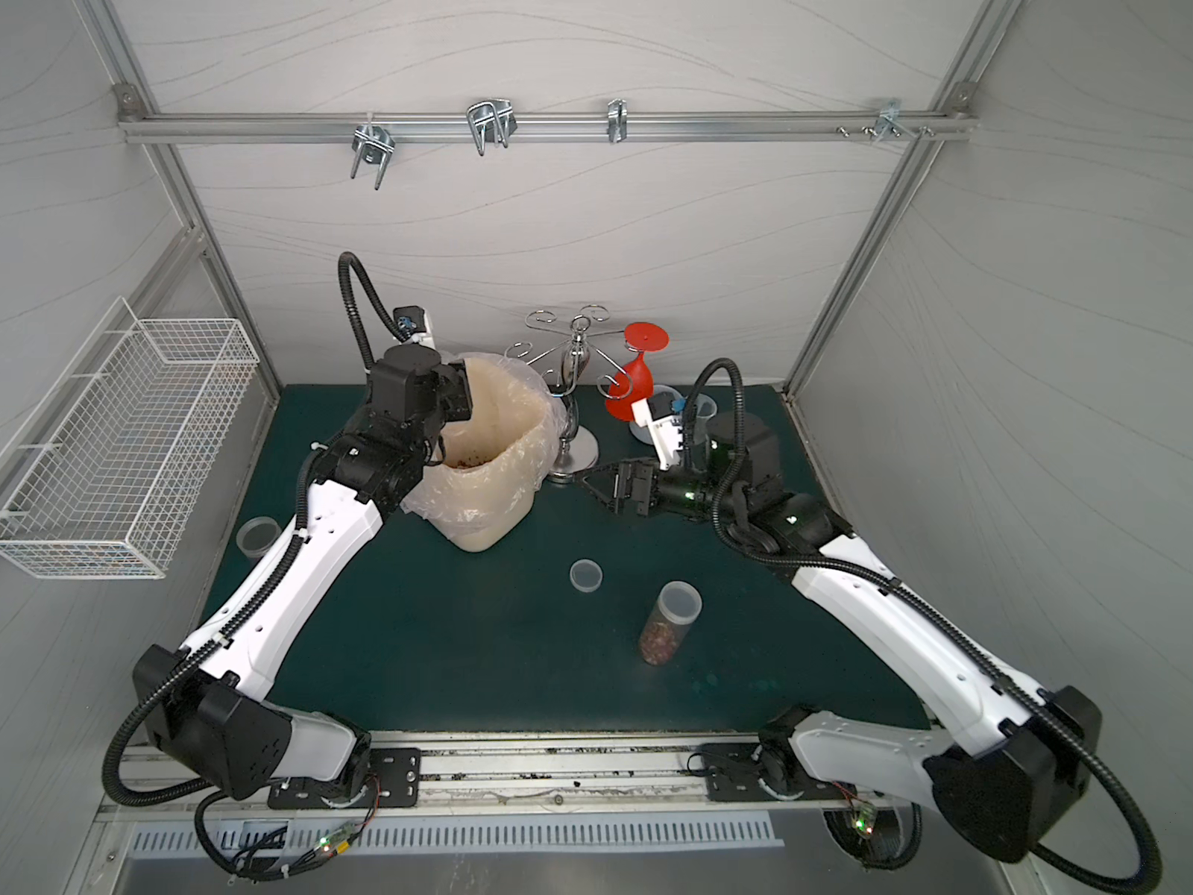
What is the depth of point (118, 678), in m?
0.770
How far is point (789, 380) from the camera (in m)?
1.256
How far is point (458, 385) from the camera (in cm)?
65.3
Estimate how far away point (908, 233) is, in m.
0.929
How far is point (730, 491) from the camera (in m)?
0.566
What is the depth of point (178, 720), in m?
0.432
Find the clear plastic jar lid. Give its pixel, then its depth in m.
(585, 576), 0.947 m
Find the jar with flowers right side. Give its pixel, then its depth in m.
(679, 603), 0.741 m
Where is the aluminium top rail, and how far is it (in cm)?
(132, 127), 79.0 cm
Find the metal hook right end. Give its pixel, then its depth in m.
(889, 115), 0.780 m
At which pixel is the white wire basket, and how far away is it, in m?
(108, 473), 0.698 m
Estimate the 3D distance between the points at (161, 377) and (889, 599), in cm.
93.3
